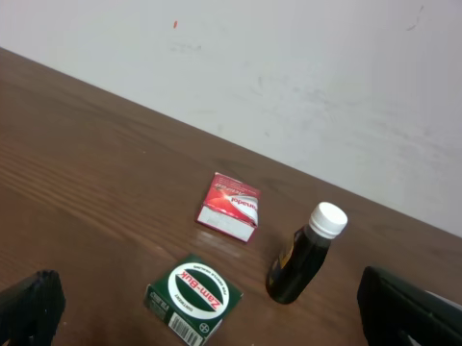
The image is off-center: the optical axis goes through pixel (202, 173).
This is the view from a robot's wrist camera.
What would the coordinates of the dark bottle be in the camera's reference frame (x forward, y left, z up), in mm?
(299, -88, -88)
